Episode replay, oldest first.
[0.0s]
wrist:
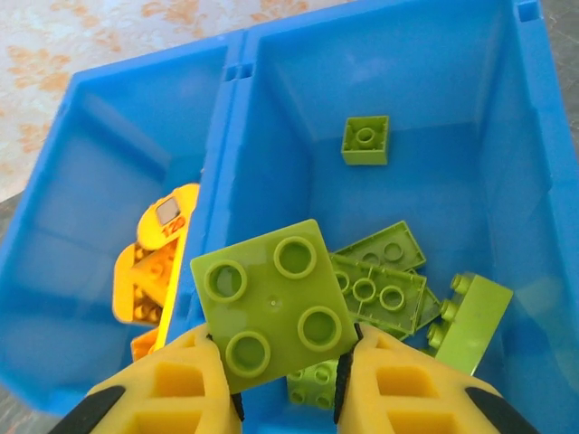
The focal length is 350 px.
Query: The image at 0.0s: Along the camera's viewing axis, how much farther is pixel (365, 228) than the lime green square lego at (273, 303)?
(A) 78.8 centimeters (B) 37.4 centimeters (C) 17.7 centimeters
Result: C
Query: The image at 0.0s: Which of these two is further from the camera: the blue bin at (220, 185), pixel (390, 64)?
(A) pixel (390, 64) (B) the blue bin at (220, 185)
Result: A
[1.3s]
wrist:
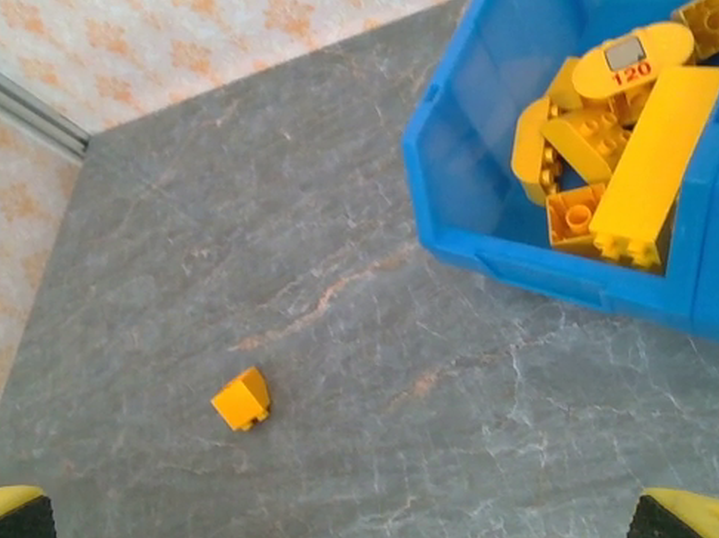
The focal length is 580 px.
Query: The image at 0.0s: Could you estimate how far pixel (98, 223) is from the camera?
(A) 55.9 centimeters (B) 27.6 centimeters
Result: B
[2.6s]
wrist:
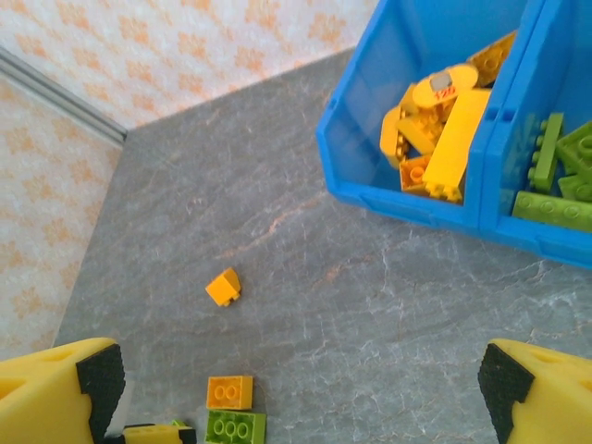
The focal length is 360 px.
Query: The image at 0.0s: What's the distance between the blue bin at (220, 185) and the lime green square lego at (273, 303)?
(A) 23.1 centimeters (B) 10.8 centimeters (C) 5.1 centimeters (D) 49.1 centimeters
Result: B
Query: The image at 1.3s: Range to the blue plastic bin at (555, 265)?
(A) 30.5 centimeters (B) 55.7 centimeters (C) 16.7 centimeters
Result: A
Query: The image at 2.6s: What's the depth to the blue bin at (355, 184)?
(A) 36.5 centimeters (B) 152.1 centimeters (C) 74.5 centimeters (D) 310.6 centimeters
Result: A
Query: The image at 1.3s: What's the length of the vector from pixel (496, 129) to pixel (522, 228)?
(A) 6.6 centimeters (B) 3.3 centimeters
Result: A
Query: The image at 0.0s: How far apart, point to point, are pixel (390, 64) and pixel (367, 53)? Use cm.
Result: 1.7 centimeters
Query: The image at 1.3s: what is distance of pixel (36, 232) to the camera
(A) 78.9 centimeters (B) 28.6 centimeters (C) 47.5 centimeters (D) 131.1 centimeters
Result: A
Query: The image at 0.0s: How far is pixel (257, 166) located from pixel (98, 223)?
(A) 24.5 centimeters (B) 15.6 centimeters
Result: B
